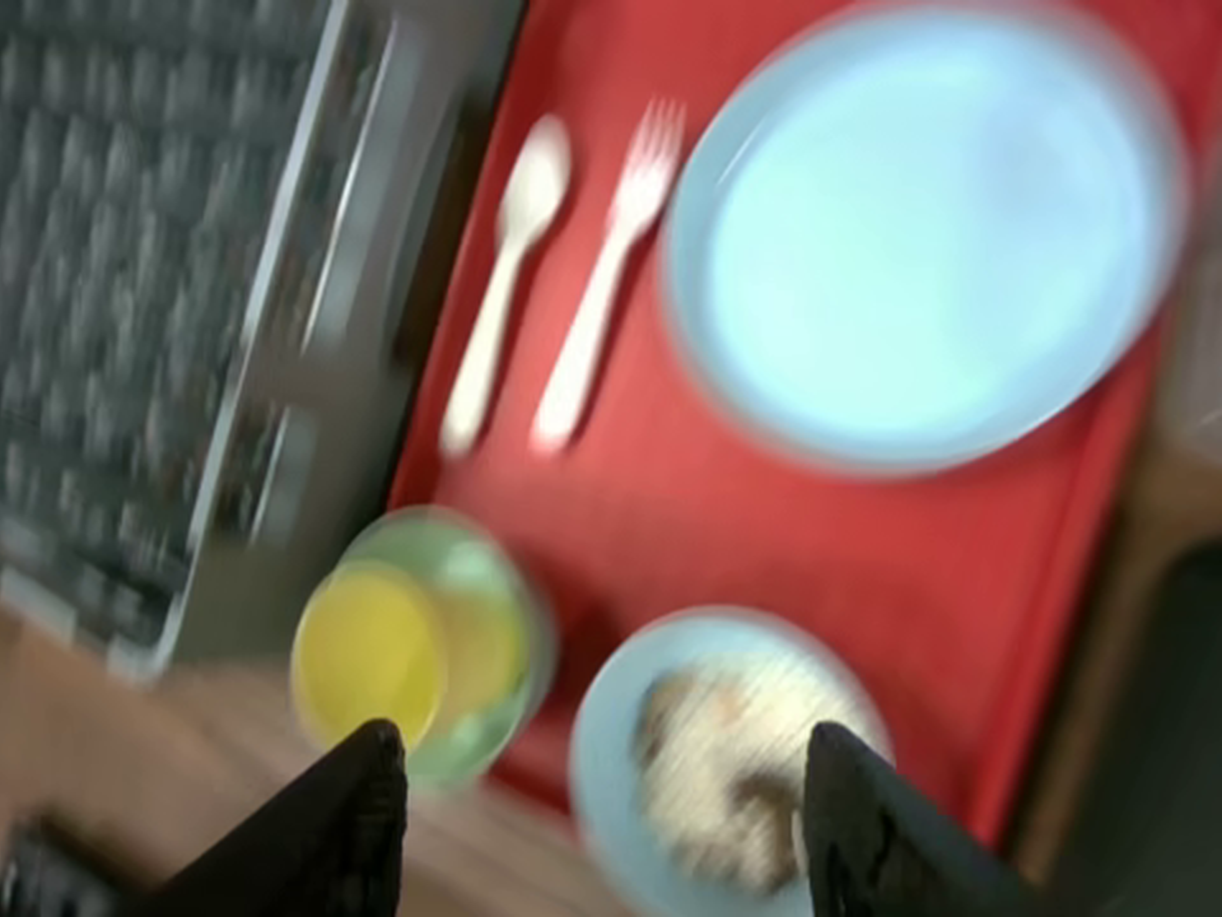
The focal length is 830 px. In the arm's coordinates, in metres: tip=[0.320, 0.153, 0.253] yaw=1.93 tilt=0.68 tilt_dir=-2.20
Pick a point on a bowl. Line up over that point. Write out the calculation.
Bowl: pixel (698, 635)
Going straight down, the gripper lands at: (867, 615)
Error right in the picture ≈ -0.064 m
Error up in the picture ≈ -0.008 m
Picture right, in the arm's axes = (cos(yaw), sin(yaw)) = (cos(1.93), sin(1.93)) = (-0.352, 0.936)
Picture up, in the arm's axes = (-sin(yaw), cos(yaw)) = (-0.936, -0.352)
Move = error right × picture right + error up × picture up = -0.064 × (-0.352, 0.936) + (-0.008) × (-0.936, -0.352) = (0.030, -0.057) m
Goal = tip + move = (0.320, 0.153) + (0.030, -0.057) = (0.350, 0.096) m
Length of the move = √(0.030² + (-0.057)²) = 0.064 m
Lined up already (within 0.02 m)? 0.064 ≥ 0.02, so no
